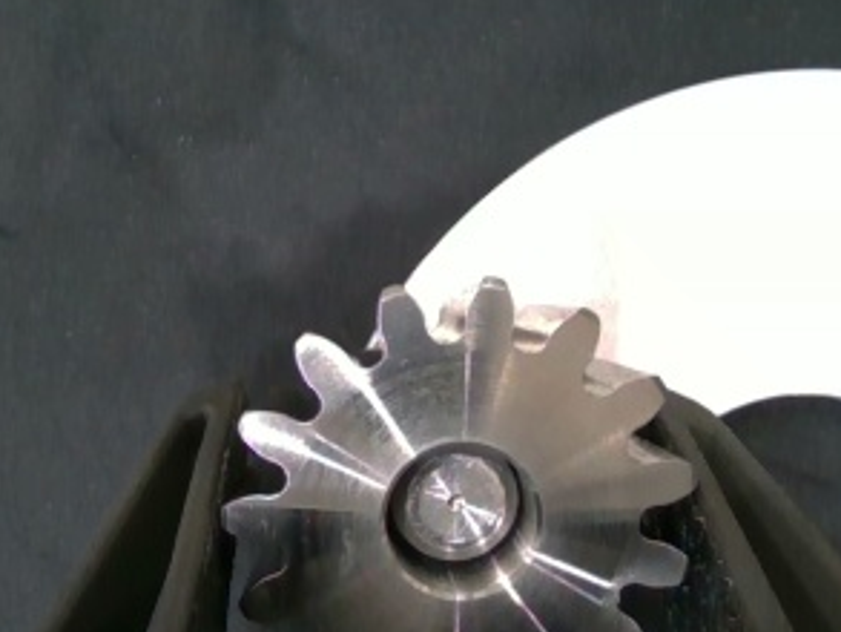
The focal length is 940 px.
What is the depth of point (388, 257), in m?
0.13
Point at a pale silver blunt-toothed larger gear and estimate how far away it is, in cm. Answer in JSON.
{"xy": [449, 541], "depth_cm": 10.2}
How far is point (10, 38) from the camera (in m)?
0.13
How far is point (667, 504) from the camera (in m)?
0.10
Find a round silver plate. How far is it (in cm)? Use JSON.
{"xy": [747, 216], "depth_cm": 12.3}
